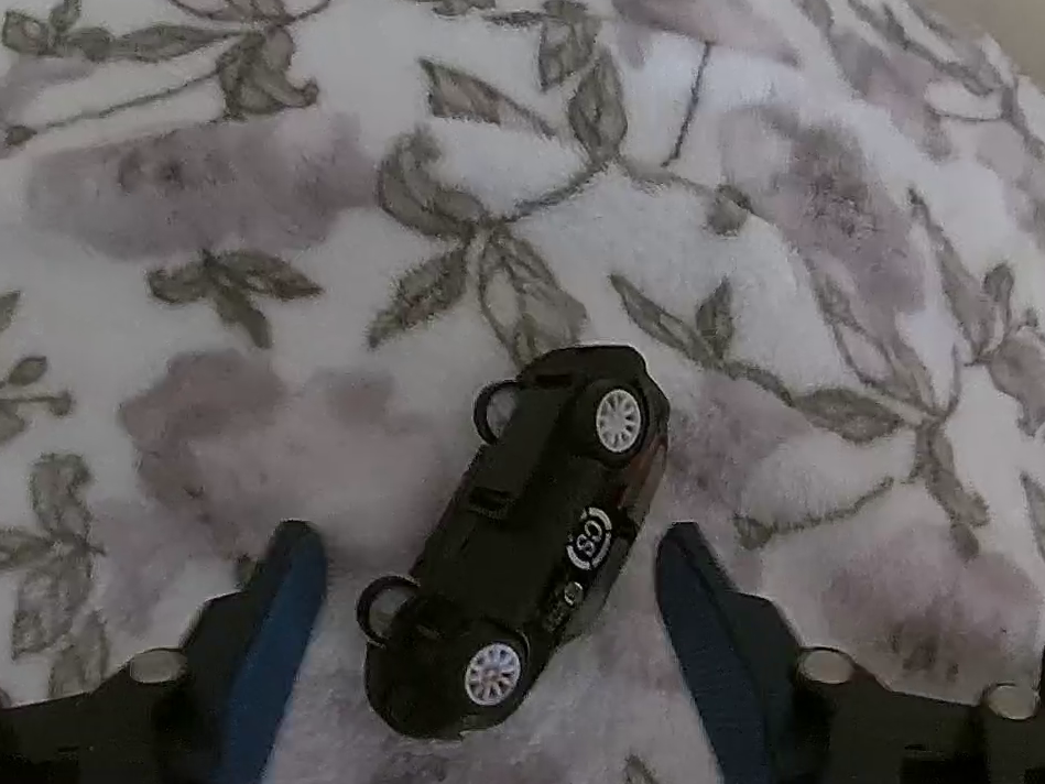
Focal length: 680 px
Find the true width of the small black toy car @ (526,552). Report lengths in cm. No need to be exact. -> 3 cm
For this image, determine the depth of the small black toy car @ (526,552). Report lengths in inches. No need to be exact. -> 4 in
